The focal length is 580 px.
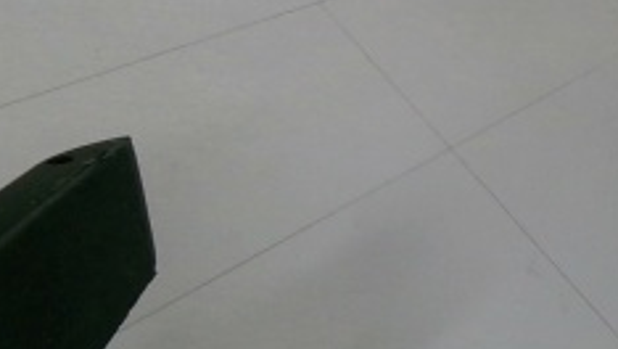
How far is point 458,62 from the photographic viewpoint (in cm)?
25.3

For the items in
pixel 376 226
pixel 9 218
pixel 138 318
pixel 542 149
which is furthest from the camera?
pixel 542 149

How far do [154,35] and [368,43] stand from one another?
0.087 meters

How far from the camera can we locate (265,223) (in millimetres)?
198

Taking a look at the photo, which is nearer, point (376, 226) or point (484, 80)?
point (376, 226)

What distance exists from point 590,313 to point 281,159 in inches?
4.90

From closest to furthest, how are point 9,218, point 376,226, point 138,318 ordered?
1. point 9,218
2. point 138,318
3. point 376,226

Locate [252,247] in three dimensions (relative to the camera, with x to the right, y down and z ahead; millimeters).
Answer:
(-18, 24, 192)

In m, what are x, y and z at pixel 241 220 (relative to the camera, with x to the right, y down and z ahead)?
(-0.022, 0.016, 0.197)

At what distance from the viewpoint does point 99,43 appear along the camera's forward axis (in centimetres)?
23.5

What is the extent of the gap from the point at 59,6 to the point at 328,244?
144 millimetres

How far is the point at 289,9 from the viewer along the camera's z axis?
259 mm

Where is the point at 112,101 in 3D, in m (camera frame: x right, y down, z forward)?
(-0.069, -0.026, 0.220)

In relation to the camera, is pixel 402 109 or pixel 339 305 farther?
pixel 402 109

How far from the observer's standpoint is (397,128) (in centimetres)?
22.8

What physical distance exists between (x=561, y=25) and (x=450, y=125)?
99 mm

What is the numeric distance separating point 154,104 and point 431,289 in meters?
0.120

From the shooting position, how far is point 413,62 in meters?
0.250

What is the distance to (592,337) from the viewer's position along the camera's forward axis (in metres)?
0.185

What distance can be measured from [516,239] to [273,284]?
91mm

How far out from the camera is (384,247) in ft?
0.646

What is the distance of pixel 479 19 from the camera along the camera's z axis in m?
0.271
